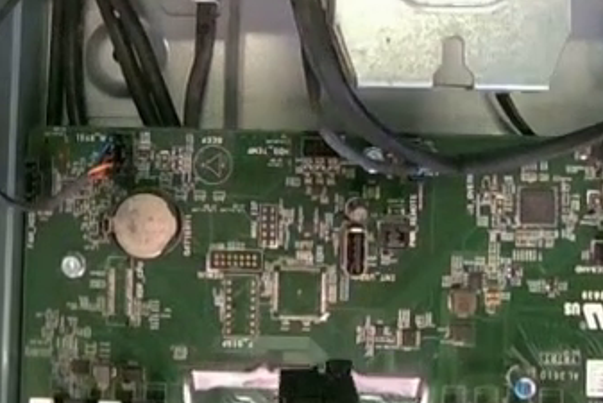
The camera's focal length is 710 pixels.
Imagine wiping the image blank with a sideways stroke beginning at the right border. Does the coin battery at (x=144, y=224) vanish ahead of the centre point?
=> no
For someone looking through this camera's viewfinder, is the coin battery at (x=144, y=224) on their left or right?
=> left
